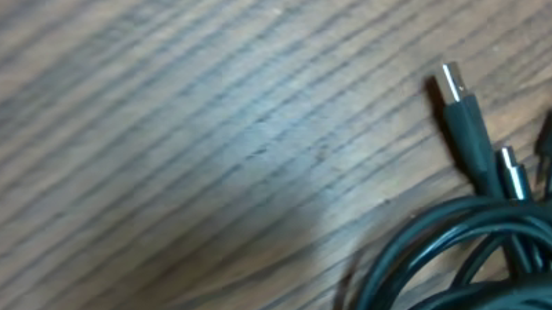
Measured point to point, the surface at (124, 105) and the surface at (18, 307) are 7.0 cm apart.
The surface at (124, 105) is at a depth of 14.8 cm.
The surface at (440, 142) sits 15.3 cm from the camera.
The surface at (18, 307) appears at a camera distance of 13.9 cm.
